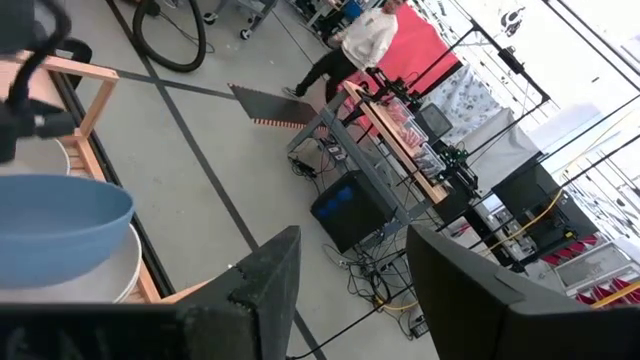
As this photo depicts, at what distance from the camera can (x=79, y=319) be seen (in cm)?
3.5

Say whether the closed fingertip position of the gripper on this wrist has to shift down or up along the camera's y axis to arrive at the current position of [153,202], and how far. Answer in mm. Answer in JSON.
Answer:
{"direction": "down", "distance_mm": 82}

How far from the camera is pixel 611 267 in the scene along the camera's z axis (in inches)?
84.97

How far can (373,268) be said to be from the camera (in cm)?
263.5

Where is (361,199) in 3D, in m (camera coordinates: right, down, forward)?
(0.293, 0.125, 2.386)

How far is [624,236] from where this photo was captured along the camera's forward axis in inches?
130.03

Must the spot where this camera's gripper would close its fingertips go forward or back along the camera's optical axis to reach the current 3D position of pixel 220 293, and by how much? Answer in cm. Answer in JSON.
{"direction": "back", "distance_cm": 4.8}

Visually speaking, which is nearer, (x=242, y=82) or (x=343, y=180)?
(x=343, y=180)

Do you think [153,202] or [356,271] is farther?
[356,271]

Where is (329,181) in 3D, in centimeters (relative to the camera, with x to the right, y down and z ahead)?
(7.0, -0.9, 293.0)

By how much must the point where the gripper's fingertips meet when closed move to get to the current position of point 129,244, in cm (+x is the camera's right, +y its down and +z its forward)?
(-25.1, 5.9, 29.2)

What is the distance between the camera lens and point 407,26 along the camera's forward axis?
4.550 m

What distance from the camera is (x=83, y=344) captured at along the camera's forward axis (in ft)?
0.118

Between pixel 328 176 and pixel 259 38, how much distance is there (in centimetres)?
236.7

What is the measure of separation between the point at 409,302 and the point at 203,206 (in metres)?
1.860

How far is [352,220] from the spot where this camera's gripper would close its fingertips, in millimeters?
2361

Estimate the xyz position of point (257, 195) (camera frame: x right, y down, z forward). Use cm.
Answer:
(-44.4, 9.0, 223.7)

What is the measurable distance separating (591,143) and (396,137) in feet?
8.093

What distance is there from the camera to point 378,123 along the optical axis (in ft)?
8.358

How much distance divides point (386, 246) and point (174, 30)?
8.751 ft

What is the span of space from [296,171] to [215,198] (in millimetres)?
994

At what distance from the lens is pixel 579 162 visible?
3.502 meters

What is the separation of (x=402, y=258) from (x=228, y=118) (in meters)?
1.946

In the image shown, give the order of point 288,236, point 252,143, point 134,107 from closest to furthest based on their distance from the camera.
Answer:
point 288,236, point 134,107, point 252,143

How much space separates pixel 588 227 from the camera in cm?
206.0

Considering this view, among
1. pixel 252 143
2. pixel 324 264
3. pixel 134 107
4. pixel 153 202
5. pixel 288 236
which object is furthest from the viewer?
pixel 252 143

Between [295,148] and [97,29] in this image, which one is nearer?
[97,29]
